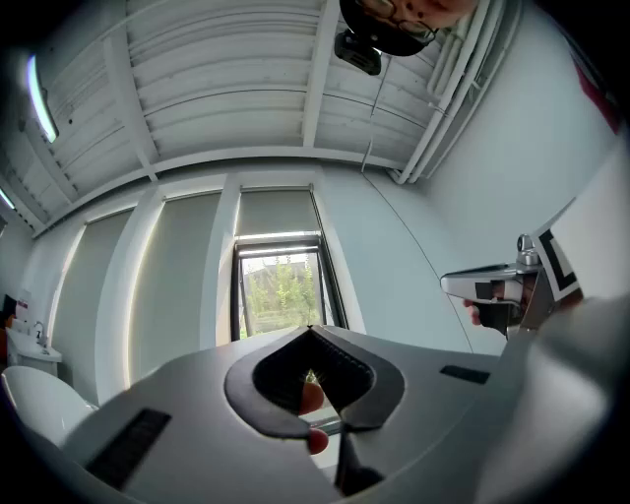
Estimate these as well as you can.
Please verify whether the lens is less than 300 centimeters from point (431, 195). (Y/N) Y.
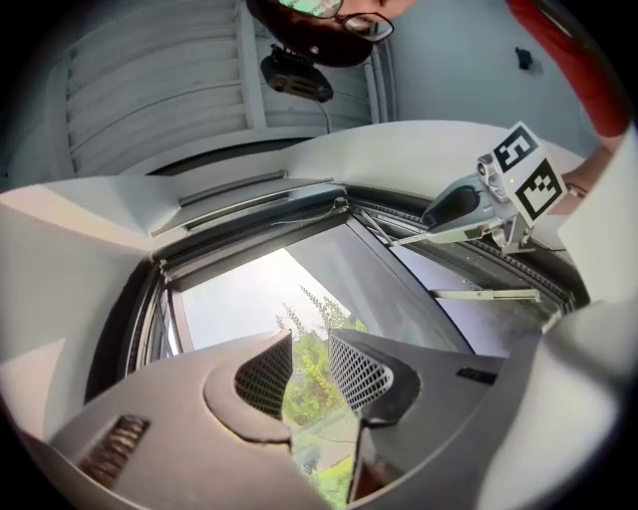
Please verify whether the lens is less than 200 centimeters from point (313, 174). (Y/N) Y.
